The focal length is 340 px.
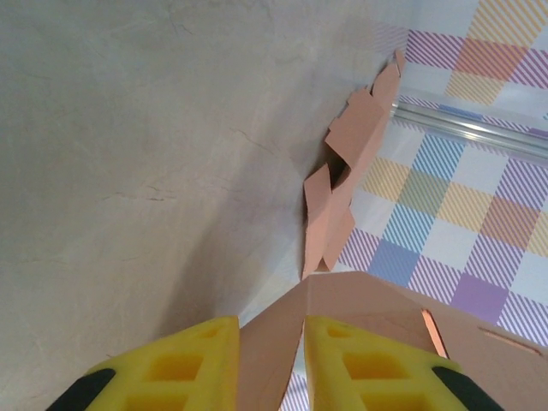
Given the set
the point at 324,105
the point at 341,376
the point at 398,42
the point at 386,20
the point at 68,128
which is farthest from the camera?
the point at 398,42

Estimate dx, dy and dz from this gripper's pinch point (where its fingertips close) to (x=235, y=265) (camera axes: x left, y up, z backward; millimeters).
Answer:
(26, -8, -154)

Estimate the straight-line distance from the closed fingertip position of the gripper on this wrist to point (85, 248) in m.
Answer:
0.072

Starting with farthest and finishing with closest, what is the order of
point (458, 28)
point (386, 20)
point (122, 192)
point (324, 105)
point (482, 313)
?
point (482, 313) > point (458, 28) > point (386, 20) > point (324, 105) > point (122, 192)

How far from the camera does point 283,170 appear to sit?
0.261 meters

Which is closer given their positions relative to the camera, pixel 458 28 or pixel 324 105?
pixel 324 105

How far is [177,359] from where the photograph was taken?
0.231 ft

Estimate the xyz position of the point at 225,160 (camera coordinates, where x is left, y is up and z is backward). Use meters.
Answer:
(0.023, 0.024, -0.178)

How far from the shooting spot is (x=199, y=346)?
72mm

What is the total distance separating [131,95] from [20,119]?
0.035 metres

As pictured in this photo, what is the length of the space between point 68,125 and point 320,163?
0.914ft

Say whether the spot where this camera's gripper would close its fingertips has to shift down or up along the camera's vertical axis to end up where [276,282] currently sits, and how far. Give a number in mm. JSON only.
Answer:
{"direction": "down", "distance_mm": 50}

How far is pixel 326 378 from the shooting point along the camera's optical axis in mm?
62

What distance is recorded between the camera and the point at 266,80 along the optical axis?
185mm

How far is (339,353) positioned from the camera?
0.069 meters

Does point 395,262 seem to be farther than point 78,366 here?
Yes

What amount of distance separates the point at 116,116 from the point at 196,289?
0.415ft

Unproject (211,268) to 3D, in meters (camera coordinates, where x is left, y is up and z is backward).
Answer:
(0.036, -0.039, -0.214)

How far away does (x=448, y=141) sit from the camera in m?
0.755

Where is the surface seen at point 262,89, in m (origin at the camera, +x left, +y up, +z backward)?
(0.004, 0.064, -0.184)

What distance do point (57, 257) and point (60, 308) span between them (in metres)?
0.022

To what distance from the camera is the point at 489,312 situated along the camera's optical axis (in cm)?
66.8

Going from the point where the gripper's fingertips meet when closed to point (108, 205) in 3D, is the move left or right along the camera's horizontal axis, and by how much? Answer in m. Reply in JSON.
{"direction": "left", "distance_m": 0.058}

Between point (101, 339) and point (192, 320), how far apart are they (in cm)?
7.9

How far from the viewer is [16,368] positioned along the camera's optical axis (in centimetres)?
11.0

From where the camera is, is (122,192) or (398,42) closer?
(122,192)

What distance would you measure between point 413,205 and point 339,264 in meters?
0.211
